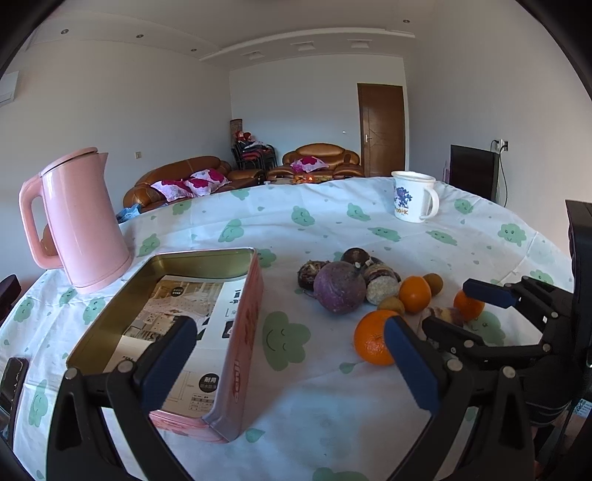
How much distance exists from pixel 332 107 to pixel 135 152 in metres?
3.414

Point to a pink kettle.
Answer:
[80, 222]

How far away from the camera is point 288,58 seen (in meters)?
3.238

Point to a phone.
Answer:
(11, 381)

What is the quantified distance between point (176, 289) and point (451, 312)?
0.308 m

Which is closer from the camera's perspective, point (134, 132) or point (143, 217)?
point (143, 217)

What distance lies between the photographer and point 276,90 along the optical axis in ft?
11.883

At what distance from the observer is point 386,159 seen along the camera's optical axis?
149.47 inches

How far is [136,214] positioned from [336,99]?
3978 millimetres

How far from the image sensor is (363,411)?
0.408 feet

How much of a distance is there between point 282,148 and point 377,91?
2.255 metres

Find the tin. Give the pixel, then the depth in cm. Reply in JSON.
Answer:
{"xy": [207, 326], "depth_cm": 21.1}

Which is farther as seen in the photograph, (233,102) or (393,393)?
(233,102)

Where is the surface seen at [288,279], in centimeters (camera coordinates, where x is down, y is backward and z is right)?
(3.3, -27.8, -0.1)

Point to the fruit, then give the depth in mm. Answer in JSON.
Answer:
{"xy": [339, 292], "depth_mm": 197}

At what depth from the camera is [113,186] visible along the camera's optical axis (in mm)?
1942

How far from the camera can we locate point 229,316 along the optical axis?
0.730 ft

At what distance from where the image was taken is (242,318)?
0.170 metres

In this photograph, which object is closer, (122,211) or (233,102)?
(122,211)

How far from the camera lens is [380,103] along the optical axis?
3.313 m

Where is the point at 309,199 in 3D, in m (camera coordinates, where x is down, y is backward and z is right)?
(-0.115, -0.479, 0.042)
